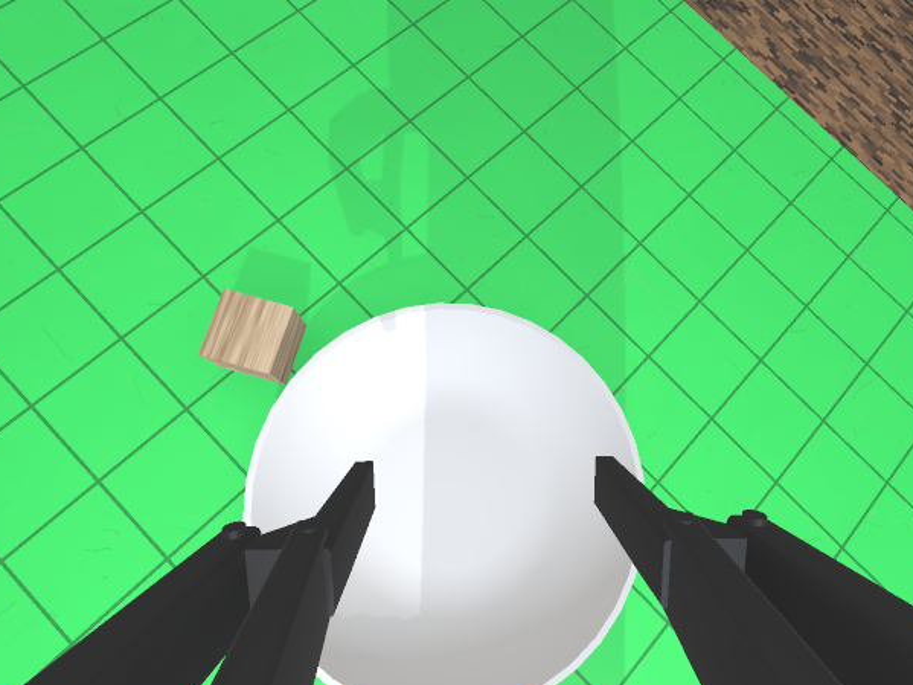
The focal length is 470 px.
Q: Is the gripper more to the left than the block is?
A: no
Q: Work out how far left or right the bowl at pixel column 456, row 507 is from the claw. Tell me briefly.
A: Roughly 0.009 m left.
Q: How far left/right must the TCP travel to sit in line with the spot at pixel column 813, row 530? Tell me briefly.
A: Looks like 0.184 m right.
